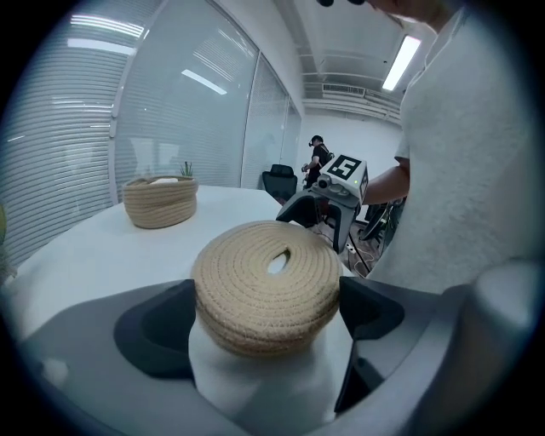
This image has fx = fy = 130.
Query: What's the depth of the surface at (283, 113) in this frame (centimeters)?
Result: 175.2 centimeters
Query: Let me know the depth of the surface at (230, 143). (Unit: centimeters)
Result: 102.5 centimeters
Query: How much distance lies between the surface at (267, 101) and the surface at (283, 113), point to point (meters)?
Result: 0.591 meters
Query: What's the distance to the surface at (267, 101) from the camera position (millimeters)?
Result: 1278 millimeters
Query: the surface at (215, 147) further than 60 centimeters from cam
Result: yes
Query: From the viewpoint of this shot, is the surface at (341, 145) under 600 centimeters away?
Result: yes
